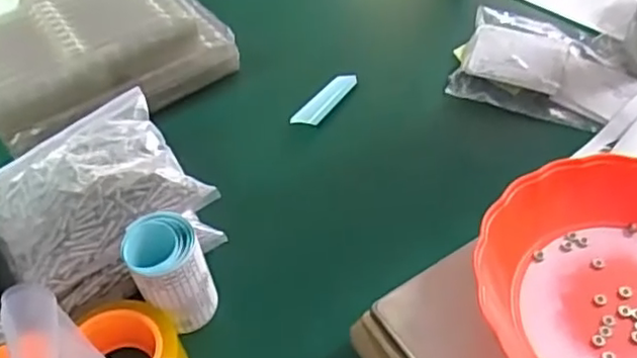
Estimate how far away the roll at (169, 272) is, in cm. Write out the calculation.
Opposite edges: (144, 215), (200, 328)
Physical size ≈ 10.9 cm
Size in the image = sqrt((200 - 144)^2 + (328 - 215)^2) = 126 px
Focal length ≈ 660 px
Distance from the camera = focal length * physical size / size in the image = 660 * 10.9 / 126 = 57.1 cm
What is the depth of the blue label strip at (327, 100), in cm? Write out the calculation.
Opposite edges: (301, 123), (355, 74)
Physical size ≈ 8.5 cm
Size in the image = sqrt((355 - 301)^2 + (123 - 74)^2) = 73 px
Distance from the camera = focal length * physical size / size in the image = 660 * 8.5 / 73 = 76.8 cm
